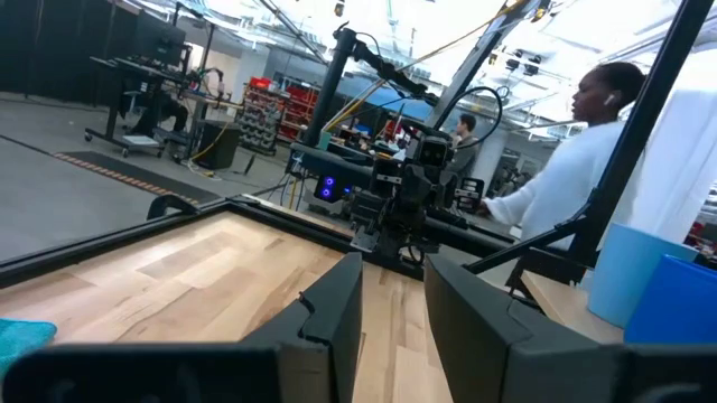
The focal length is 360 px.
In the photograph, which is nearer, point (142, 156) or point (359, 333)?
point (359, 333)

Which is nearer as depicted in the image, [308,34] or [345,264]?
[345,264]

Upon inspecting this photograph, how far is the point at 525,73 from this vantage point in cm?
499.5

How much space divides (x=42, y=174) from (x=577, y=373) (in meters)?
3.725

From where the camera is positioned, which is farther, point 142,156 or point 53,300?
point 142,156

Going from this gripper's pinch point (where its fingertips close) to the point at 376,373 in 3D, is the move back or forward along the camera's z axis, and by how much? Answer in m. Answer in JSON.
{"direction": "forward", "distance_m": 0.329}

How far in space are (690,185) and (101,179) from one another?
16.078ft

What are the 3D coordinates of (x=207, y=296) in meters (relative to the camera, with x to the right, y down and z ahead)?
(-0.202, 0.119, 0.476)

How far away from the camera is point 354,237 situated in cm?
85.7

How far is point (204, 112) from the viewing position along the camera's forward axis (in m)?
4.435

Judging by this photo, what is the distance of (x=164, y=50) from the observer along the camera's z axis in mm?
3794

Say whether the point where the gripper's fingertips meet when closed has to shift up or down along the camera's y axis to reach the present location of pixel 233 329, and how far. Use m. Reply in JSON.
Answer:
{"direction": "down", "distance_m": 0.126}

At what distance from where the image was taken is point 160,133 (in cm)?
436.3

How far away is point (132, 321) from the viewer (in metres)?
0.367

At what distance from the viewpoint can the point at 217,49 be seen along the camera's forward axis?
524.7 cm

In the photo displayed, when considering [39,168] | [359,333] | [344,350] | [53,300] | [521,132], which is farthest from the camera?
[521,132]

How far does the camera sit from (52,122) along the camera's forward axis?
4.058 meters

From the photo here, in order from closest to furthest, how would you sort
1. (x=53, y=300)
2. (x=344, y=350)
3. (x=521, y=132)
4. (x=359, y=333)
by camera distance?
(x=344, y=350) → (x=359, y=333) → (x=53, y=300) → (x=521, y=132)

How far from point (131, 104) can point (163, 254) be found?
14.863 feet

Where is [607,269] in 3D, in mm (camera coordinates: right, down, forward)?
(290, 75, 424)

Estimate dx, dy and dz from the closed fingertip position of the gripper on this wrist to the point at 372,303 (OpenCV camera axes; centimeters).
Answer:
(0.8, 14.8, 50.8)

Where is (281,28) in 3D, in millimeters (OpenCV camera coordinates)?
(-1161, -2577, 5245)

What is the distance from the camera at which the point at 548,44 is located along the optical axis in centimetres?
485.7

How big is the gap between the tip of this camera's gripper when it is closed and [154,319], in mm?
374

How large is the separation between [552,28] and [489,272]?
494.8cm

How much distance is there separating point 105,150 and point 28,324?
429.4 centimetres

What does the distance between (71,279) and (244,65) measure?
219.99 inches
